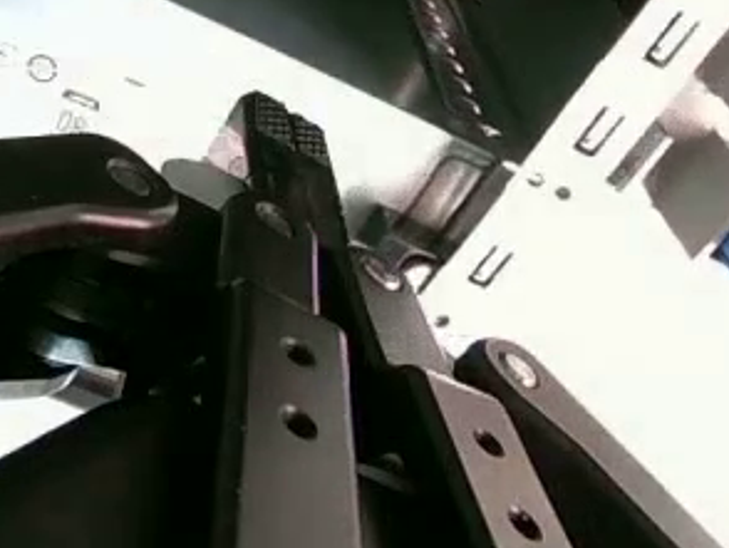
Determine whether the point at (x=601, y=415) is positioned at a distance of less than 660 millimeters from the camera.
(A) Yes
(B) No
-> A
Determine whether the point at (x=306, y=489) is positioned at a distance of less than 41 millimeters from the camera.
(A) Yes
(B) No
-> B
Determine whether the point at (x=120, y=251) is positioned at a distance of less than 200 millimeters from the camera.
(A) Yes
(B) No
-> A
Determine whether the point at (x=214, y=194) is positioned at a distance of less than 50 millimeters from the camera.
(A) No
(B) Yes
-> A
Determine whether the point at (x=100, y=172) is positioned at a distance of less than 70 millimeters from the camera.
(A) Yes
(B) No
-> B
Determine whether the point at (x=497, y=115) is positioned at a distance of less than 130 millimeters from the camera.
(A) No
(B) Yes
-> A
